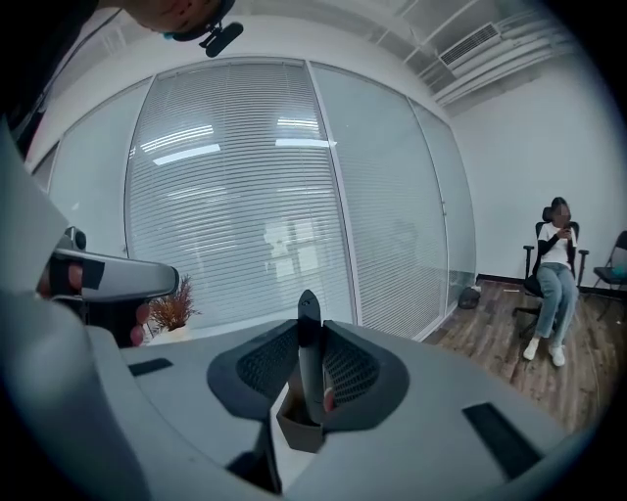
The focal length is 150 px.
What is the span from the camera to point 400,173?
2.877 ft

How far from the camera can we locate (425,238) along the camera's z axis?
3.192ft

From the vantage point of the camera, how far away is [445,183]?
3.621 feet

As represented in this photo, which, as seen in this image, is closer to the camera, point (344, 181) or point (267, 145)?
point (267, 145)

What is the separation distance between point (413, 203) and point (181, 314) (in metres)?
1.415

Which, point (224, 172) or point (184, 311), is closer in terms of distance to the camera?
point (184, 311)

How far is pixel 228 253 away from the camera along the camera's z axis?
0.574m

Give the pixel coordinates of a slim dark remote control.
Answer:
(309, 347)

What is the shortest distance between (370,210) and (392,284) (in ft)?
1.577

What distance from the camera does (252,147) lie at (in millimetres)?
589

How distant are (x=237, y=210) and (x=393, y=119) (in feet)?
4.394

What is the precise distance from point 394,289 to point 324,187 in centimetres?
75.4

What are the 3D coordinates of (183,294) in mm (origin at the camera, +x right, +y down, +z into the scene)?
(-475, 168, 426)

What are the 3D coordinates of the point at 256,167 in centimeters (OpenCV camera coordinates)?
(-26.1, -36.8, 60.1)

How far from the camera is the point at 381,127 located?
833mm

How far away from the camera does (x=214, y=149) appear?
0.531 m

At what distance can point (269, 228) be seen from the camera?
63.1 cm

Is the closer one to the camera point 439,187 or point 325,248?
point 325,248
